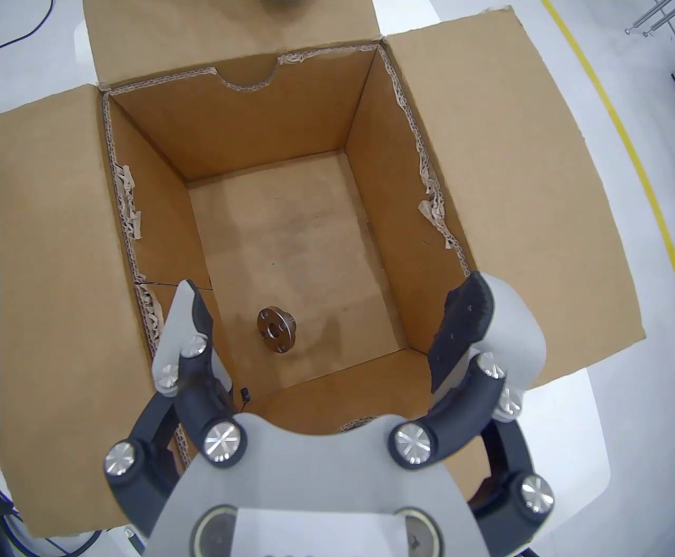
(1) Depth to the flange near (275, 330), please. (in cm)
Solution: 29.7 cm
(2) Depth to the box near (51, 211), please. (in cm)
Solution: 15.5 cm
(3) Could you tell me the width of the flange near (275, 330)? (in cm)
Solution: 4.4 cm
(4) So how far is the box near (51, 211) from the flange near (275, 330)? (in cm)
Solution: 21.6 cm
